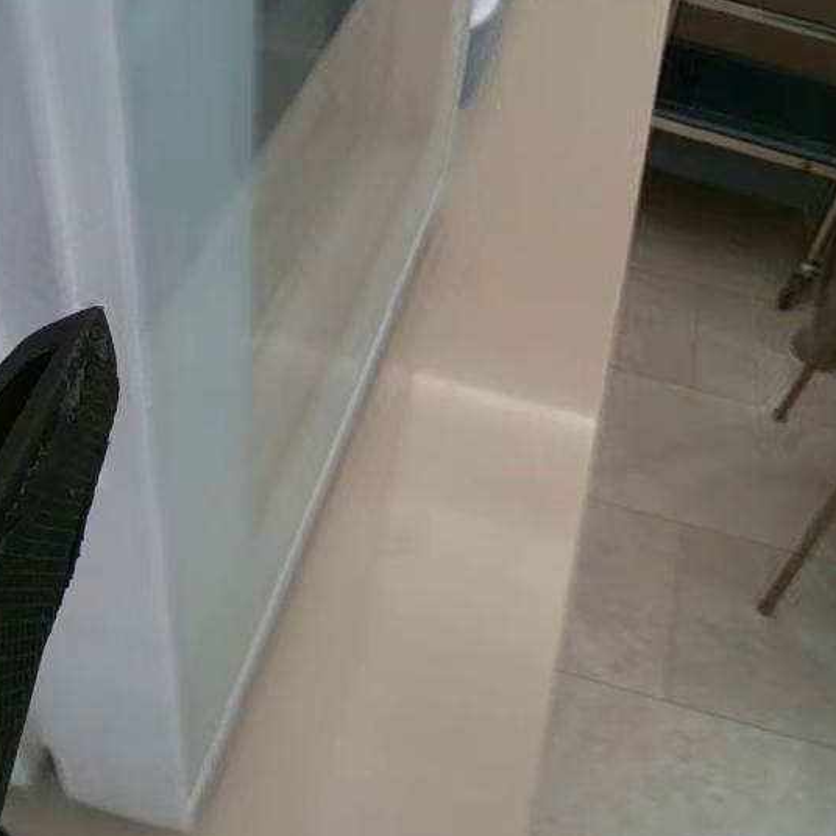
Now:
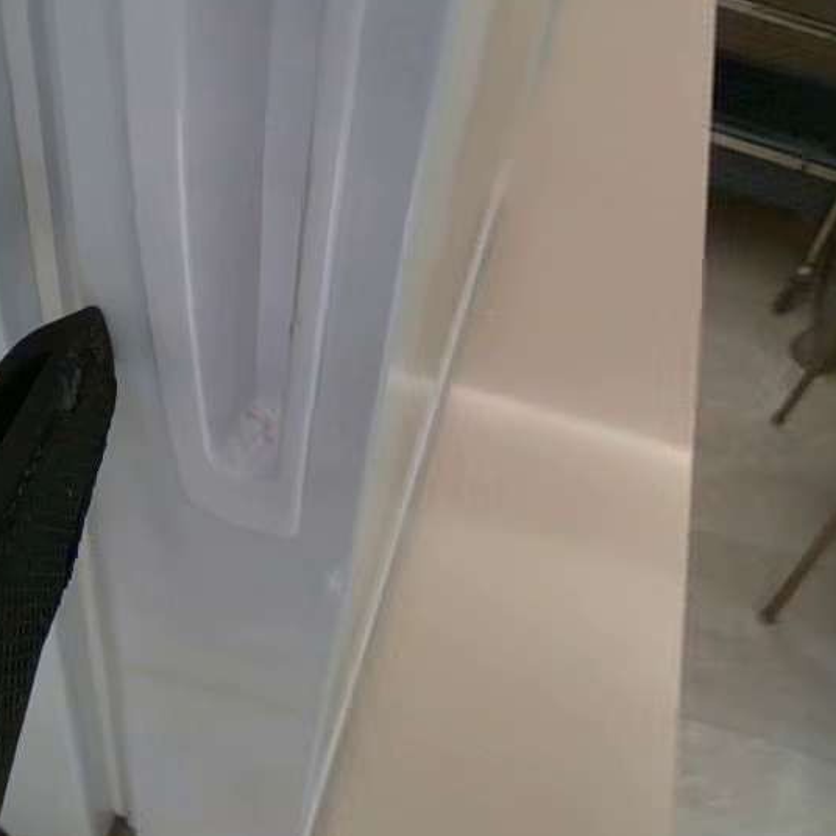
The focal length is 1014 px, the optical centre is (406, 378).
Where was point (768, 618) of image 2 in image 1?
[765, 609]
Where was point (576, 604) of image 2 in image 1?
[476, 574]
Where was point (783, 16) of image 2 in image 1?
[780, 18]
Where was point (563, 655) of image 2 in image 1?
[460, 618]
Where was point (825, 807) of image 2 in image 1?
[819, 792]
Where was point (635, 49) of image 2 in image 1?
[586, 64]
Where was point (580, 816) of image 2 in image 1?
[462, 753]
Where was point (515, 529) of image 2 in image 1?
[427, 509]
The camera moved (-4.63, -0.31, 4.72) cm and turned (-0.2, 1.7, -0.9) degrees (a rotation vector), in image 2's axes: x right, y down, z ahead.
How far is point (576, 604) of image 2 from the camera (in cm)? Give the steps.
Match in image 1: (476, 574)
Lens distortion: small
Without the rotation = (476, 574) rotated by (0.2, -1.7, 0.9) degrees = (443, 571)
Parallax in x = 443 - 576 = -133 px
Pixels from centre = 443 - 406 = 37 px
Depth = (focal length * move right - pixels from centre * move ahead) / parallax = (1014 * (-4.63) - 37 * 4.72) / (-133) = (-4694.82 - 174.64) / (-133) = -4869.46 / (-133) = 36.6 cm
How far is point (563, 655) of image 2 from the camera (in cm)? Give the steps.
Match in image 1: (460, 618)
Lens distortion: small
Without the rotation = (460, 618) rotated by (0.2, -1.7, 0.9) degrees = (426, 615)
Parallax in x = 426 - 563 = -137 px
Pixels from centre = 426 - 406 = 20 px
Depth = (focal length * move right - pixels from centre * move ahead) / parallax = (1014 * (-4.63) - 20 * 4.72) / (-137) = (-4694.82 - 94.4) / (-137) = -4789.22 / (-137) = 35.0 cm
